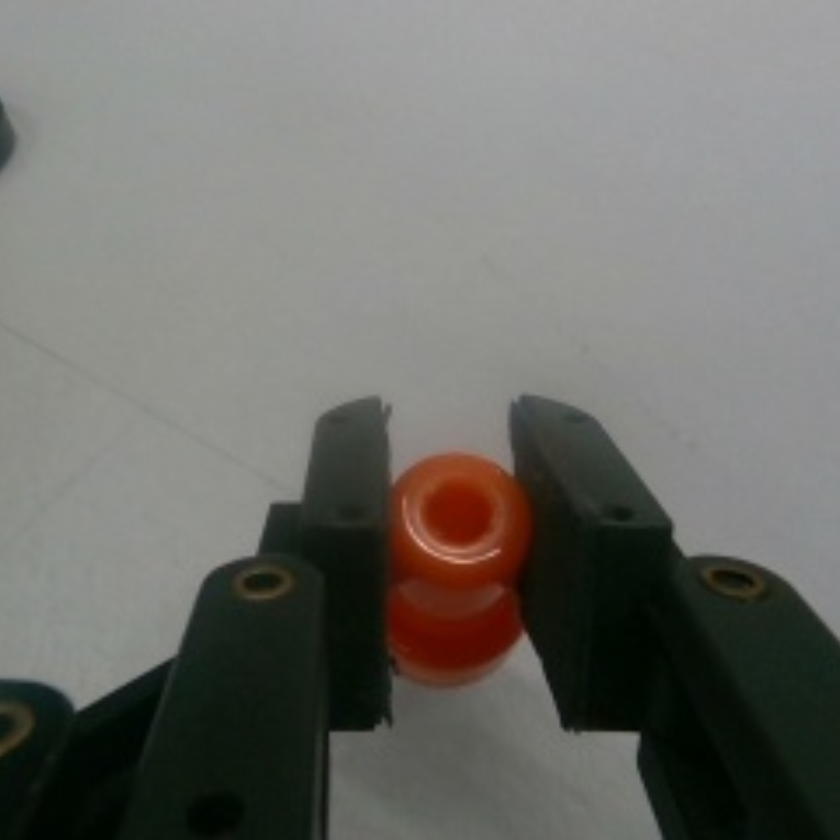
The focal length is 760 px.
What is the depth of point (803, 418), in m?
0.169
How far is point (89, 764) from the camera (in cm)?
6.2
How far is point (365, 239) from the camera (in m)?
0.217
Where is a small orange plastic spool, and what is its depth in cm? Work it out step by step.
Position in the image: (460, 509)
Opposite edges: (449, 685), (465, 455)
Size in the image = √((465 − 449)² + (685 − 455)²) = 231 px
True size ≈ 3.0 cm
Depth = focal length × true size ÷ size in the image = 760 × 3.0 ÷ 231 = 9.9 cm
